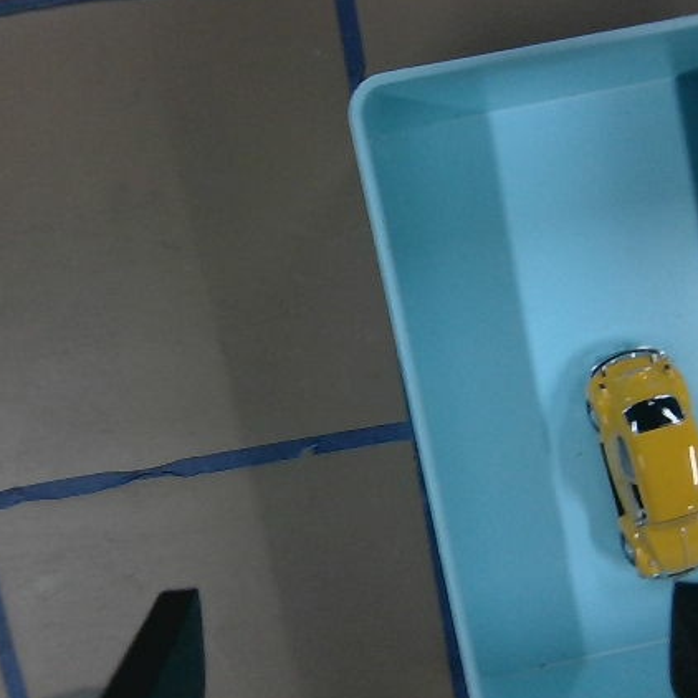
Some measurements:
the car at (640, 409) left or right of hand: right
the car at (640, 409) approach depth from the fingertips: 8 inches
